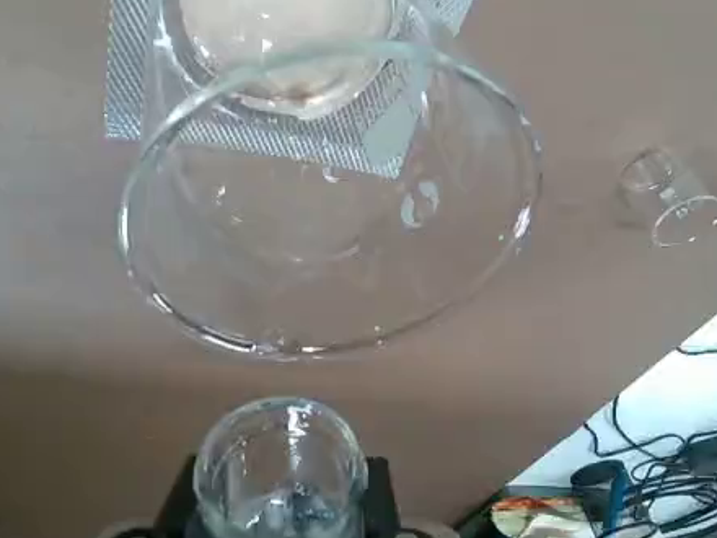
Where along the depth axis is the spot at pixel 331,51, counting from the camera?
(1) 41.5 centimeters (2) 23.0 centimeters
2
Between the spot at pixel 455,489 and the spot at pixel 571,382, what's closest to the camera?
(1) the spot at pixel 455,489 (2) the spot at pixel 571,382
2
What depth would a depth sensor at the camera report for the spot at pixel 20,485?
(1) 114.0 centimeters (2) 68.3 centimeters (3) 190.2 centimeters
2
How far is the spot at pixel 401,470 from me, looking through this camera?
(1) 133.4 centimeters (2) 31.3 centimeters (3) 50.8 centimeters (4) 82.3 centimeters
4
Compute the depth of the spot at pixel 574,537 in camera coordinates.
(1) 190.5 centimeters (2) 385.1 centimeters (3) 778.4 centimeters (4) 94.3 centimeters
4
Tell me how far into the scene the spot at pixel 532,38 sits, measured from the camera.
(1) 69.9 centimeters (2) 39.4 centimeters (3) 12.5 centimeters (4) 22.2 centimeters
2
